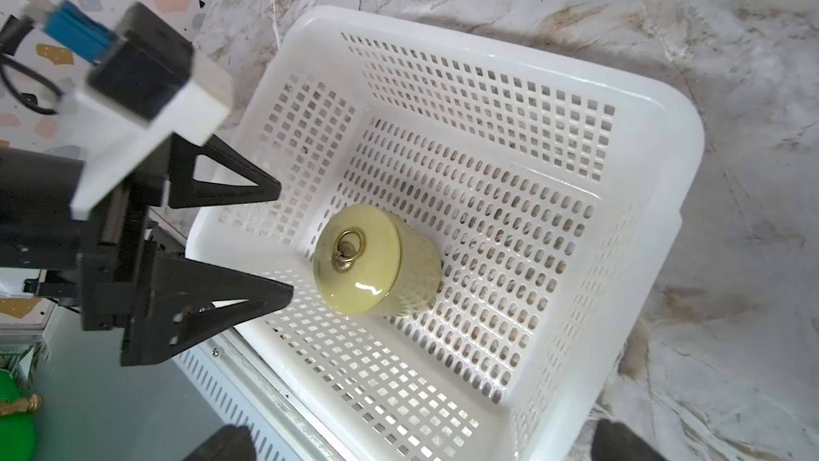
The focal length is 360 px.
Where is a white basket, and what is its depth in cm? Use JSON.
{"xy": [534, 155], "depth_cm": 30.6}
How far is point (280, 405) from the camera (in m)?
0.391
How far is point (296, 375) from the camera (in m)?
0.261
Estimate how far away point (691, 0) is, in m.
0.300
